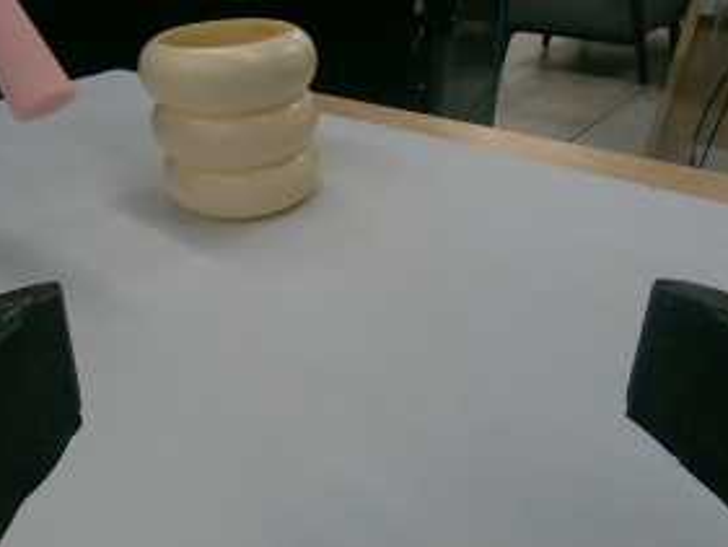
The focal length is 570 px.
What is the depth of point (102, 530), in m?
0.182
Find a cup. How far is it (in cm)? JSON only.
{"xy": [237, 115], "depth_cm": 31.0}
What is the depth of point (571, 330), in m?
0.249
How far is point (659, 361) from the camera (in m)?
0.087
